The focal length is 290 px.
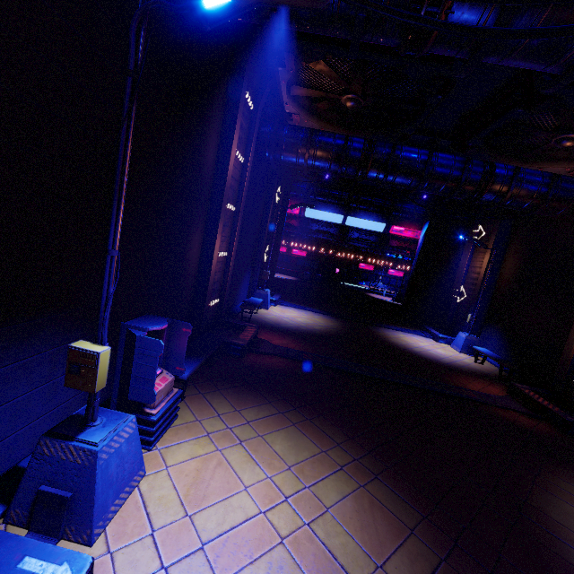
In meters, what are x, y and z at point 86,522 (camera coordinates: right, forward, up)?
(-2.22, 3.18, -2.61)

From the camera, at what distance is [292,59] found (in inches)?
282

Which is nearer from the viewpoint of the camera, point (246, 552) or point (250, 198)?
point (246, 552)

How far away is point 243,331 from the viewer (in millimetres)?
10156

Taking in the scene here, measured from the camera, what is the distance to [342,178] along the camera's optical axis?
1853 inches

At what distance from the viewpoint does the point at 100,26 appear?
3.66 metres

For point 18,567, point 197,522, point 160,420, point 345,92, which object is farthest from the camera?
point 345,92

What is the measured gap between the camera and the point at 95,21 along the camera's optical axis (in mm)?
3584

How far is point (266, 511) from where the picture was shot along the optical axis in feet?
13.2

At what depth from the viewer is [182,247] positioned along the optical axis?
24.1 feet

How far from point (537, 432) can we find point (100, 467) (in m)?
10.6

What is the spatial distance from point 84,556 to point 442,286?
975 inches

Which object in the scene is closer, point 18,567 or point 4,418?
point 18,567

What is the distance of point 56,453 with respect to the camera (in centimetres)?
324

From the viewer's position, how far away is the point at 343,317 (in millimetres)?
18141

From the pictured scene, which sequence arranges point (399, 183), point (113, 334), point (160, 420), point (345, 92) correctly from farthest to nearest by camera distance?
point (399, 183), point (345, 92), point (113, 334), point (160, 420)

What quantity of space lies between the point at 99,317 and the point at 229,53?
7.86 m

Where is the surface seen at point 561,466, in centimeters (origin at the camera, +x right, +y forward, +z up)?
(638, 666, -417)

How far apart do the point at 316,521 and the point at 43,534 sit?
3.25 metres

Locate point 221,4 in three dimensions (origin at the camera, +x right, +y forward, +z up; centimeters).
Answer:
(-67, 293, 288)

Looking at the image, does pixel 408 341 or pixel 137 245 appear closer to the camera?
pixel 137 245

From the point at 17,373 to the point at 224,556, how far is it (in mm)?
3345

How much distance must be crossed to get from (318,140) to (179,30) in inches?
308
